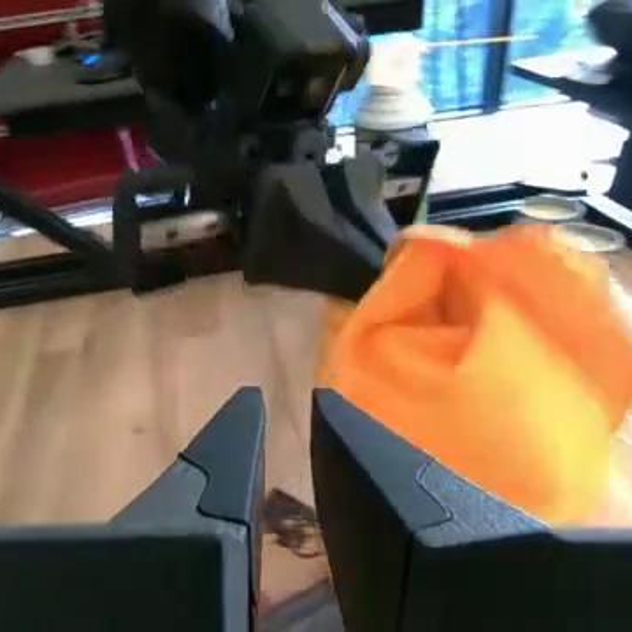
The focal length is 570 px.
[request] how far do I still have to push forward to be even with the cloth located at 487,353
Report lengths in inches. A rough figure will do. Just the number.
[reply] 3
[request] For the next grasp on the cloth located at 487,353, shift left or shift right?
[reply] right
